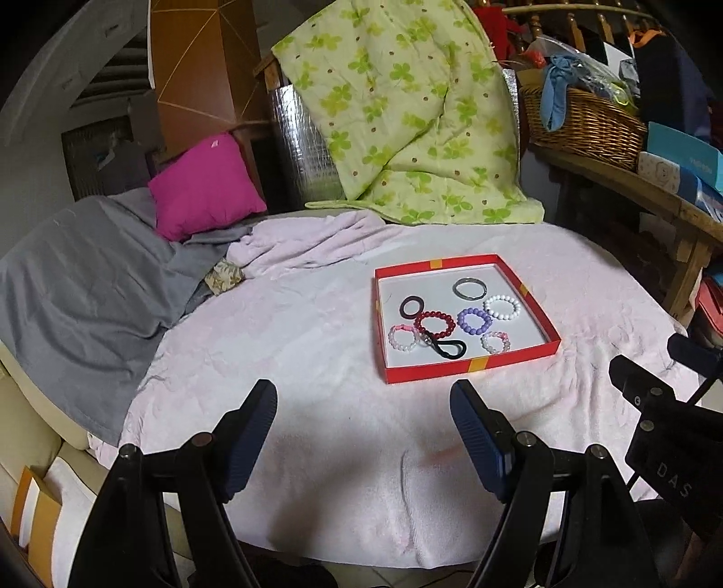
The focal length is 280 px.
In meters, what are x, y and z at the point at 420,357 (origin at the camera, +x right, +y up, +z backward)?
(0.084, -0.066, -0.385)

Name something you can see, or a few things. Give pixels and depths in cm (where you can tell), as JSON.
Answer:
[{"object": "shallow red tray", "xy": [470, 364], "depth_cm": 33.8}, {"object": "black hair tie", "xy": [448, 351]}, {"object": "red bead bracelet", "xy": [435, 322]}, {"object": "green floral quilt", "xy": [407, 113], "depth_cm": 80.0}, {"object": "metal bangle", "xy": [470, 287]}, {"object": "magenta cushion", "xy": [206, 186], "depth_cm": 73.2}]

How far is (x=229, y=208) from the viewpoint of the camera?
0.78 metres

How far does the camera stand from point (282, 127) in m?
0.95

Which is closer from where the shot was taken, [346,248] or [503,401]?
[503,401]

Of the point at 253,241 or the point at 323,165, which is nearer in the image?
the point at 253,241

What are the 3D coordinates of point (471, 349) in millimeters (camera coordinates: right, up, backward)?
(159, -56, -378)

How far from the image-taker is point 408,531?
0.23 metres

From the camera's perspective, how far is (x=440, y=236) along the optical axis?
2.361 feet

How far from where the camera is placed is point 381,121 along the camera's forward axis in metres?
0.83

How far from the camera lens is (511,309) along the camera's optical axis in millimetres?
426

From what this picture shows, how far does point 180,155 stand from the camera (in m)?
0.81

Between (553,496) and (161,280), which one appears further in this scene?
(161,280)

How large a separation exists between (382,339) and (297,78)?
104.4 centimetres

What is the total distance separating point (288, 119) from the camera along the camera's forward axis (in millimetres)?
930

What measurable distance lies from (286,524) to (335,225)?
0.67 metres

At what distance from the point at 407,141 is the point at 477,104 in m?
0.33

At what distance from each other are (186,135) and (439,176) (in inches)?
39.40
